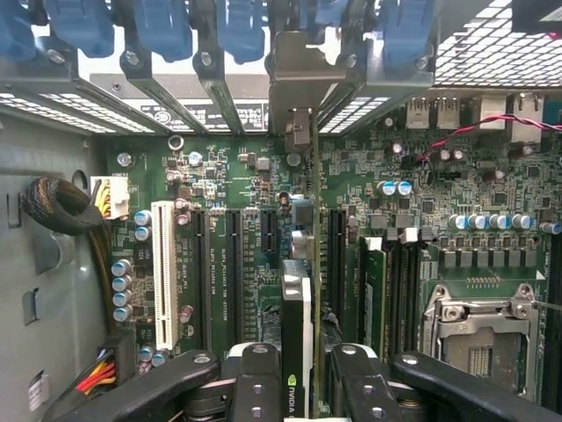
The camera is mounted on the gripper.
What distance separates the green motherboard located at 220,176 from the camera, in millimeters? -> 207mm
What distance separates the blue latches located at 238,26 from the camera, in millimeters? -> 84mm
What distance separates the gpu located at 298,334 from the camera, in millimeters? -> 124mm
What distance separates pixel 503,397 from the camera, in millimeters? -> 81mm
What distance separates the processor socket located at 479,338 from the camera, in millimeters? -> 218mm
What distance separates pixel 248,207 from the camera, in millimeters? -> 209mm
